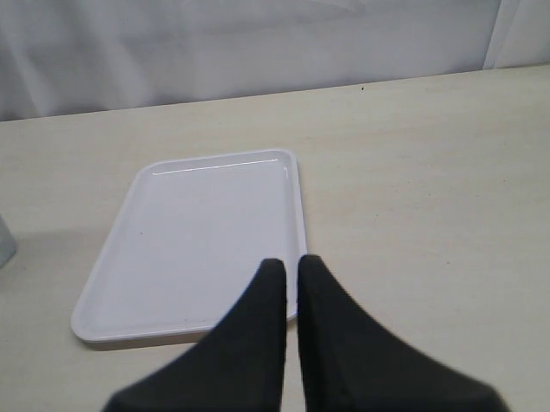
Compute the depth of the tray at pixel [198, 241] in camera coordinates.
40.8 cm

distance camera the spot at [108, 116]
70.8 cm

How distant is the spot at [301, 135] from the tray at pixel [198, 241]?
22.6 cm

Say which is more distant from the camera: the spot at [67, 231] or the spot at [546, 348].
The spot at [67, 231]

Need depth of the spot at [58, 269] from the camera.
40.2 cm

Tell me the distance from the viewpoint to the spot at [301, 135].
56.0 cm

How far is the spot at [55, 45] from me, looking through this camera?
68.7 cm

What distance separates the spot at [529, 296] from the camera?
31.3 cm

